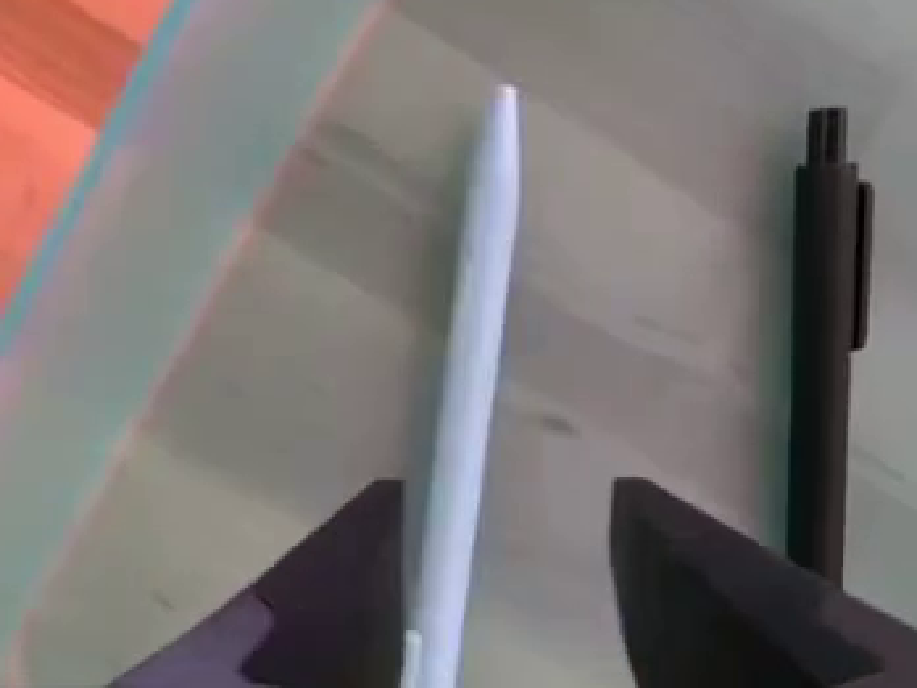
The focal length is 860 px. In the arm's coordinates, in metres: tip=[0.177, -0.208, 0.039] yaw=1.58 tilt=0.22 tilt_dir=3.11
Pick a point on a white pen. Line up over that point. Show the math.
White pen: pixel (472, 312)
Where the gripper would land: (494, 434)
Gap right in the picture ≈ -0.005 m
Gap up in the picture ≈ 0.022 m
Picture right, in the arm's axes = (cos(yaw), sin(yaw)) = (cos(1.58), sin(1.58)) = (-0.009, 1.000)
Picture up, in the arm's axes = (-sin(yaw), cos(yaw)) = (-1.000, -0.009)
Move = gap right * picture right + gap up * picture up = -0.005 * (-0.009, 1.000) + 0.022 * (-1.000, -0.009) = (-0.022, -0.005) m
Goal = tip + move = (0.177, -0.208) + (-0.022, -0.005) = (0.155, -0.213) m
Distance to move = sqrt((-0.022)^2 + (-0.005)^2) = 0.023 m
Lined up to begin with (within 0.02 m)? 0.023 >= 0.02, so no
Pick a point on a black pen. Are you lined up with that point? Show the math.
Black pen: pixel (826, 344)
Where the gripper would land: (494, 434)
Gap right in the picture ≈ 0.058 m
Gap up in the picture ≈ 0.016 m
Picture right, in the arm's axes = (cos(yaw), sin(yaw)) = (cos(1.58), sin(1.58)) = (-0.009, 1.000)
Picture up, in the arm's axes = (-sin(yaw), cos(yaw)) = (-1.000, -0.009)
Move = gap right * picture right + gap up * picture up = 0.058 * (-0.009, 1.000) + 0.016 * (-1.000, -0.009) = (-0.017, 0.058) m
Goal = tip + move = (0.177, -0.208) + (-0.017, 0.058) = (0.160, -0.150) m
Distance to move = sqrt((-0.017)^2 + 0.058^2) = 0.060 m
Lined up (within 0.02 m)? 0.060 >= 0.02, so no
